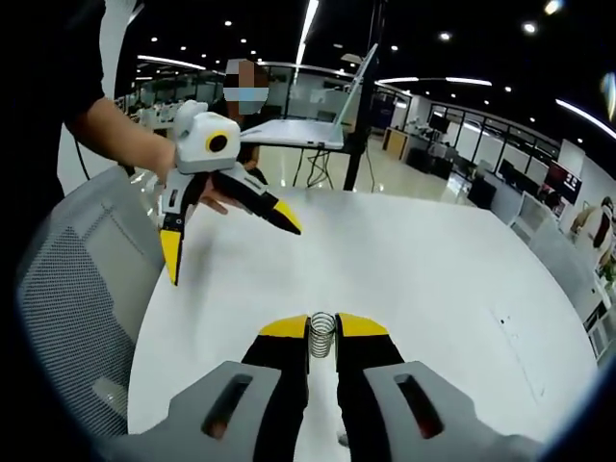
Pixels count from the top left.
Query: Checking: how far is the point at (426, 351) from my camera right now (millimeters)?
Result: 206 millimeters.
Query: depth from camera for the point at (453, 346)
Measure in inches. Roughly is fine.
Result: 8 inches.
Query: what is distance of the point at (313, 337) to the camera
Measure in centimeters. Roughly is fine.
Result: 11 centimeters.
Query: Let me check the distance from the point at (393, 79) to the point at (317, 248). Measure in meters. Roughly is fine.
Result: 6.43 meters.
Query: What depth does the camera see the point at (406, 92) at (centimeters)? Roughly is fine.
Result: 471 centimeters.
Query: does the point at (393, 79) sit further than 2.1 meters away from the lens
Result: Yes.
